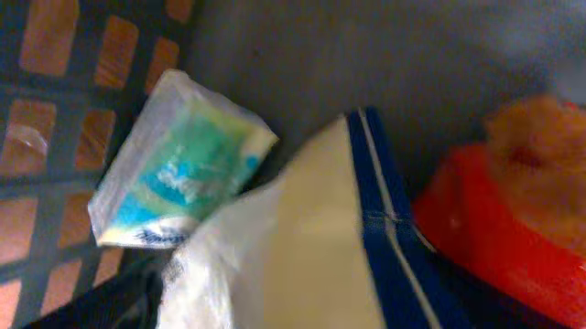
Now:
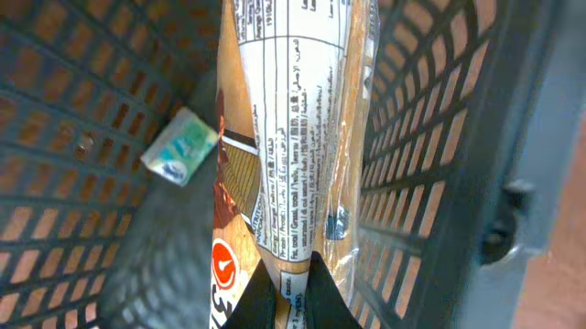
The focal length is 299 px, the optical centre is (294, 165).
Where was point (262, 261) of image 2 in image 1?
moved
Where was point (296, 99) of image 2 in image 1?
moved
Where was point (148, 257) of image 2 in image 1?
out of view
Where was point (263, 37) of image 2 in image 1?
moved
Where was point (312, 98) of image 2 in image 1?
moved
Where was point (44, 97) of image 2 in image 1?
out of view
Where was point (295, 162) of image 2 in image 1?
moved
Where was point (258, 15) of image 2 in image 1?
moved
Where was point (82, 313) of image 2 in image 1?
out of view
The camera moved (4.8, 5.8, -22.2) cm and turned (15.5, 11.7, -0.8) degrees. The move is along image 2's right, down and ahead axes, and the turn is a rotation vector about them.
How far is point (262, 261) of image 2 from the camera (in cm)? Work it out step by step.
Same point in image 1: it moved, so can't triangulate
Depth by eye ≈ 8.7 cm
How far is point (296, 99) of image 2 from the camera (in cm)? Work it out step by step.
Same point in image 1: it moved, so can't triangulate
Depth by eye ≈ 7.4 cm
